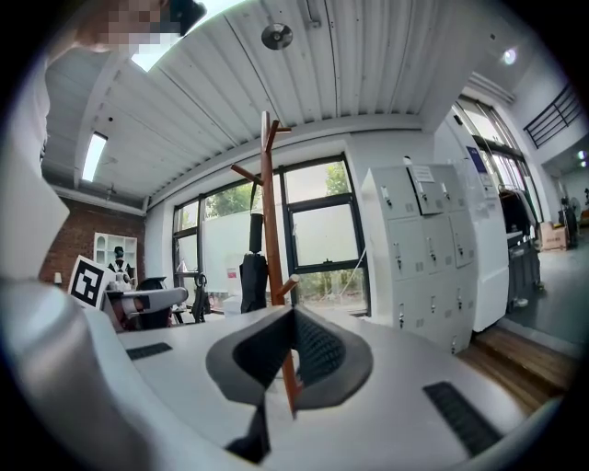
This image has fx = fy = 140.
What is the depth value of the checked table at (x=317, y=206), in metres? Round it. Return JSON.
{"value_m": null}
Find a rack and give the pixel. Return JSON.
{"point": [268, 212]}
